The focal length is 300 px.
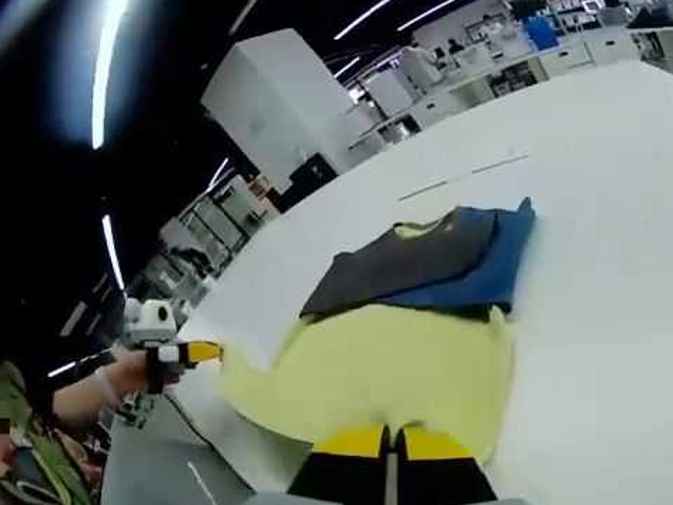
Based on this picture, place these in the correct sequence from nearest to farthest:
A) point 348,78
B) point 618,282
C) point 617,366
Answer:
point 617,366 → point 618,282 → point 348,78

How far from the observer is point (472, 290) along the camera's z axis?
257 millimetres

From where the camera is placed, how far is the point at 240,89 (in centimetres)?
287.9

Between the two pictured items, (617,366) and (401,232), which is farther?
(401,232)

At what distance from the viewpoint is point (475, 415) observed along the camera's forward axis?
169 mm

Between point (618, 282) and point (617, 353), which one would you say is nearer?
point (617, 353)

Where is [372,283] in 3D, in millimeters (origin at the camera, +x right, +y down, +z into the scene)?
(48, 42, 394)

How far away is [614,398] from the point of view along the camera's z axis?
10.2 cm

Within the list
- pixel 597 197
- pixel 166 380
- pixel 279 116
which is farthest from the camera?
pixel 279 116

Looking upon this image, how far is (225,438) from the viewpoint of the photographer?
37.5 centimetres

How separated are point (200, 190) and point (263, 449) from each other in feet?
22.706

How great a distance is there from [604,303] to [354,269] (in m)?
0.355

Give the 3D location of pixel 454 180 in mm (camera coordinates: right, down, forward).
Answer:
(213, -139, 511)

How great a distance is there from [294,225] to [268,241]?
26.6 cm

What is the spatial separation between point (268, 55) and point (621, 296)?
3579 millimetres

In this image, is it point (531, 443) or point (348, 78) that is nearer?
point (531, 443)

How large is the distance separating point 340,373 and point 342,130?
10.579 ft

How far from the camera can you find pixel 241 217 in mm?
6582

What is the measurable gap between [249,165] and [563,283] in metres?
3.850

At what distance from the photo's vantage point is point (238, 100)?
2982mm

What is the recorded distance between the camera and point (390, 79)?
88.17 inches

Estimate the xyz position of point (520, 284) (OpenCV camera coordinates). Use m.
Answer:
(0.166, 0.027, 0.231)

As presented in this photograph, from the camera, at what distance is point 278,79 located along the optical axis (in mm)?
2754
